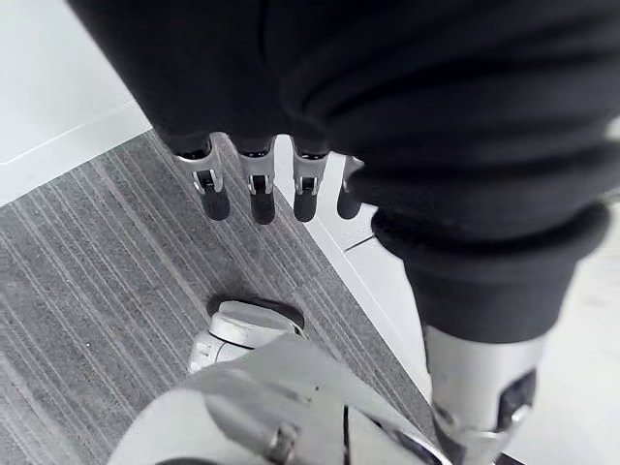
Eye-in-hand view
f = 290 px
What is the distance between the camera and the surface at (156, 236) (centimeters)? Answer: Close to 51.6cm.
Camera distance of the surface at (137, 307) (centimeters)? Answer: It's 50.4cm away.
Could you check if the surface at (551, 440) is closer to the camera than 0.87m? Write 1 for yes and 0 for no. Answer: 1
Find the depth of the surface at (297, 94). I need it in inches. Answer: 2.2in from the camera.
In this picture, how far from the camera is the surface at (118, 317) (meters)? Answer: About 0.498m from the camera.
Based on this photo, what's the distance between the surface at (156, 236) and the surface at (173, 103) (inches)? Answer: 20.2in
